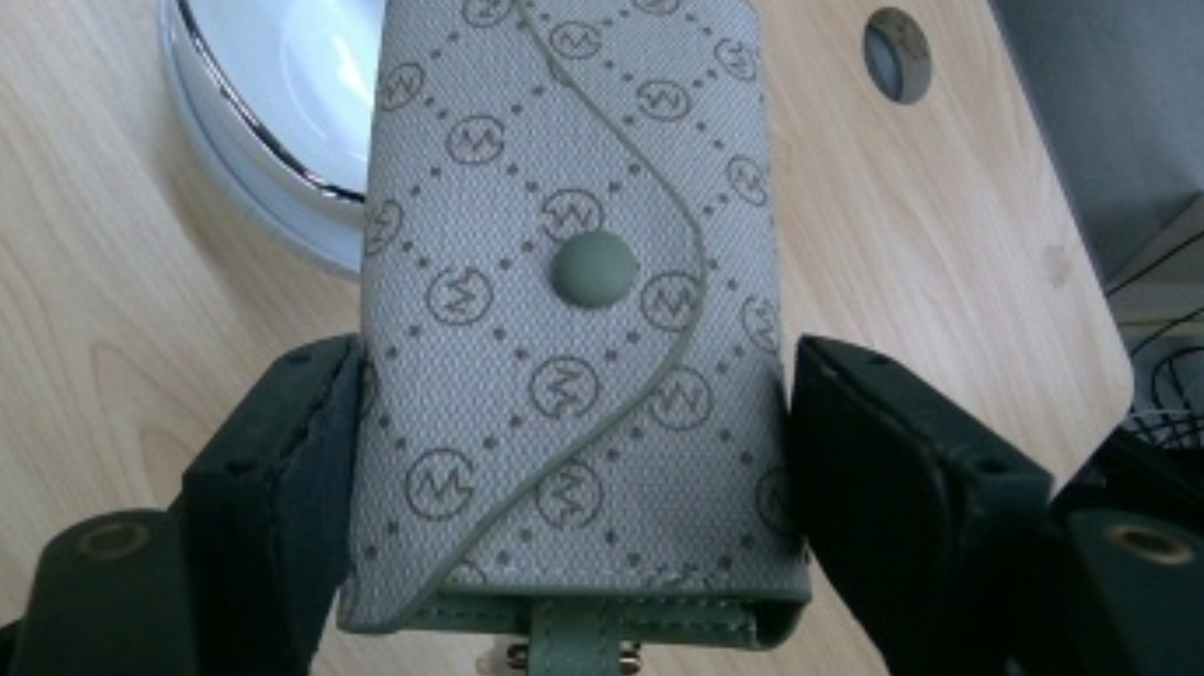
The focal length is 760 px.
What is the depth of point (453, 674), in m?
0.261
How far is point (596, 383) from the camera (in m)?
0.087
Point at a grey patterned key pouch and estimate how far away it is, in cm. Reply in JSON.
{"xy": [568, 513], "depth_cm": 8.5}
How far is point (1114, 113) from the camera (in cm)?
145.2
